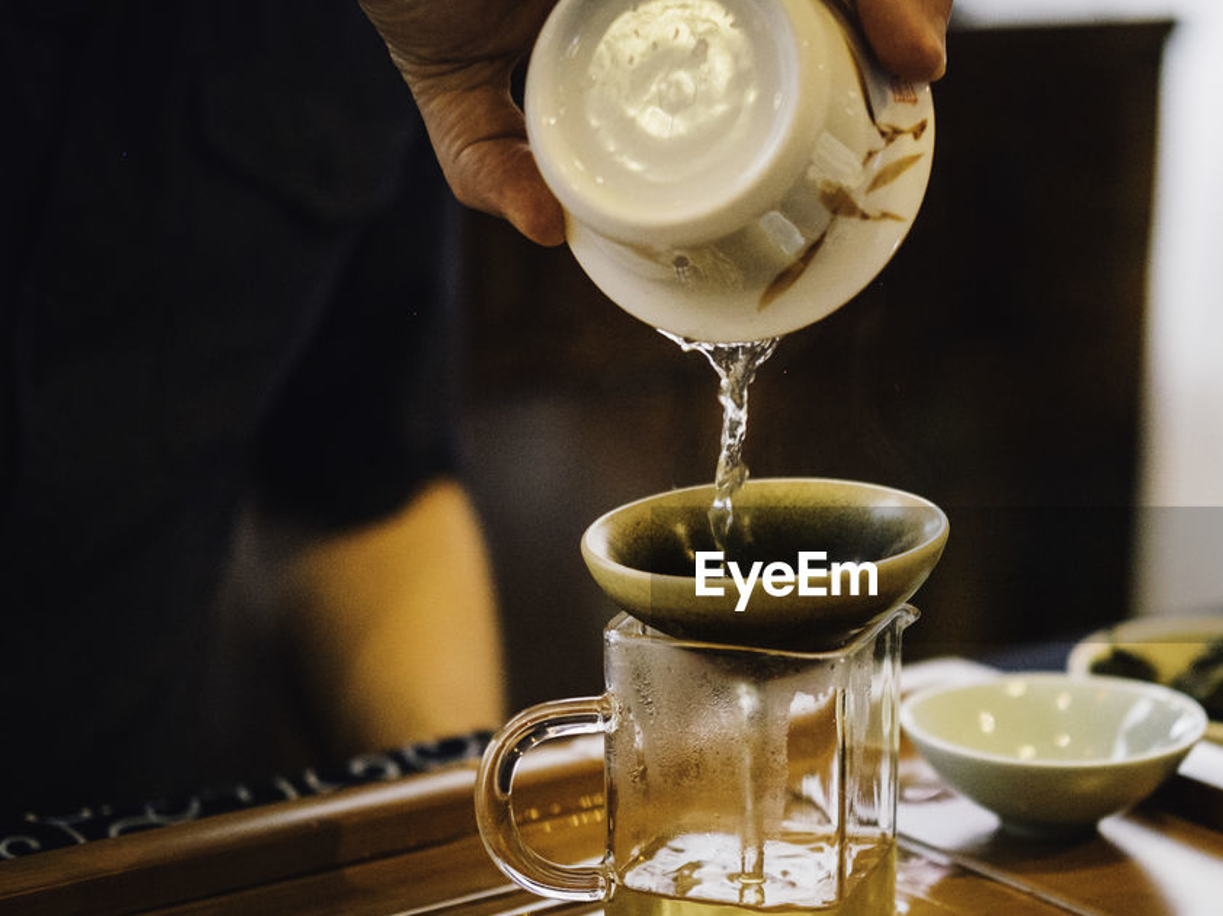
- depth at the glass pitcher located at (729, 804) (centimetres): 70
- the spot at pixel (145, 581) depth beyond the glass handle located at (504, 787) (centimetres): 30
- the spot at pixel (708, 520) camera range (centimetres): 71
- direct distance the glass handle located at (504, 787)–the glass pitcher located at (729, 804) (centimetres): 6
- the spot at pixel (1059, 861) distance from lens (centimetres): 77
